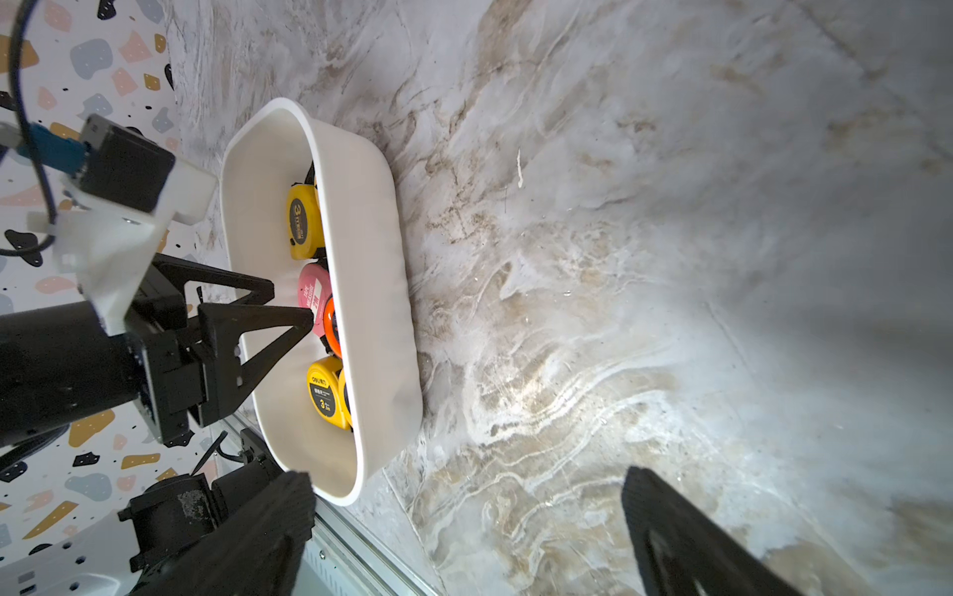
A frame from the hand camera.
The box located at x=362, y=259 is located 0.142 metres from the end effector's fingertips.
